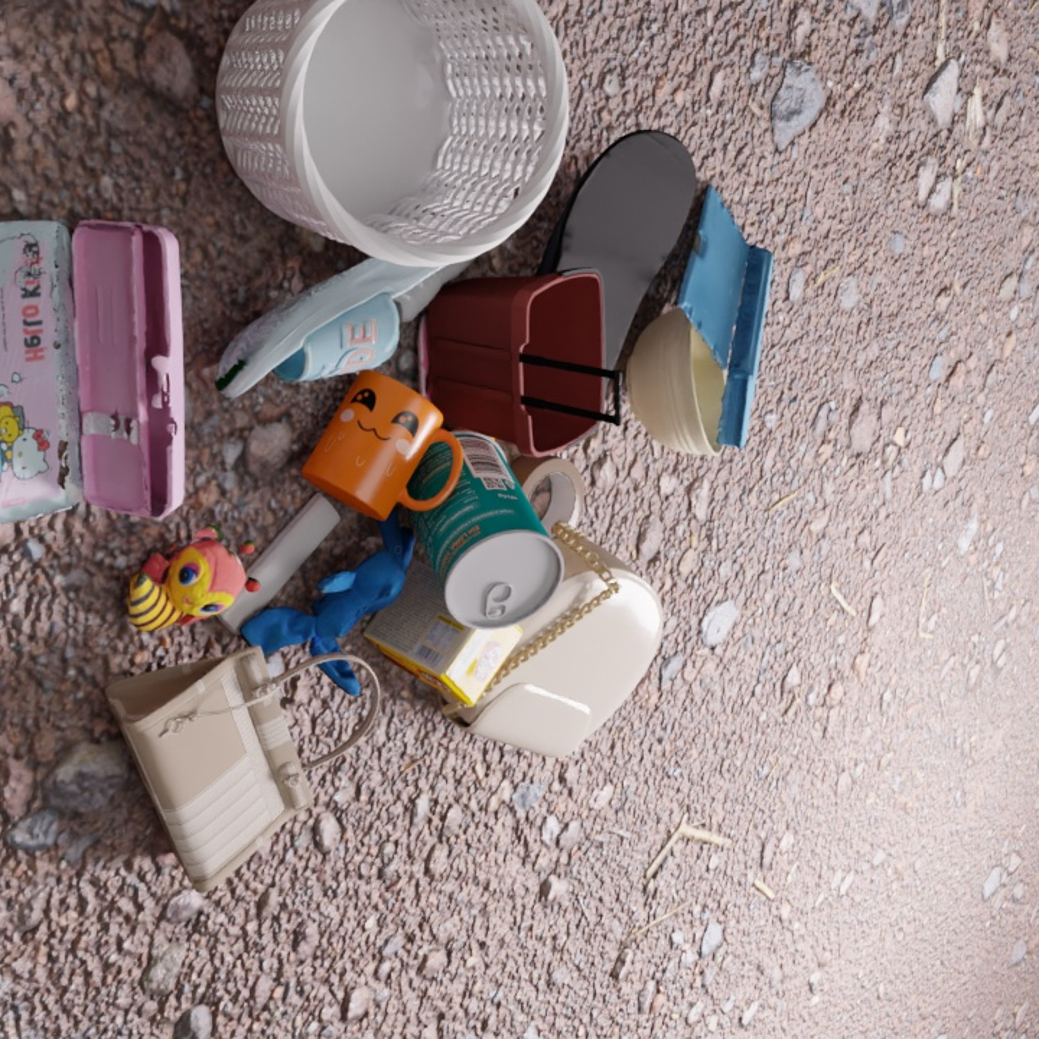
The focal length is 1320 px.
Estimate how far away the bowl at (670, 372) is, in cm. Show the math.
Edge pixels: (675, 306), (675, 451)
Actual size ≈ 14.1 cm
Size in the image = 451 − 306 = 145 px
Distance from the camera = focal length × actual size ÷ size in the image = 1320 × 14.1 ÷ 145 = 128.4 cm
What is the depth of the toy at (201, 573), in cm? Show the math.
Edge pixels: (127, 614), (252, 549)
Actual size ≈ 10.6 cm
Size in the image = √((252 − 127)² + (614 − 549)²) = 141 px
Distance from the camera = focal length × actual size ÷ size in the image = 1320 × 10.6 ÷ 141 = 99.2 cm
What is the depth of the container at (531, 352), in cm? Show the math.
Edge pixels: (419, 375), (619, 375)
Actual size ≈ 16.3 cm
Size in the image = 619 − 419 = 200 px
Distance from the camera = focal length × actual size ÷ size in the image = 1320 × 16.3 ÷ 200 = 107.6 cm
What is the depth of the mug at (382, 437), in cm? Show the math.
Edge pixels: (330, 419), (452, 492)
Actual size ≈ 11.4 cm
Size in the image = √((452 − 330)² + (492 − 419)²) = 142 px
Distance from the camera = focal length × actual size ÷ size in the image = 1320 × 11.4 ÷ 142 = 106.0 cm
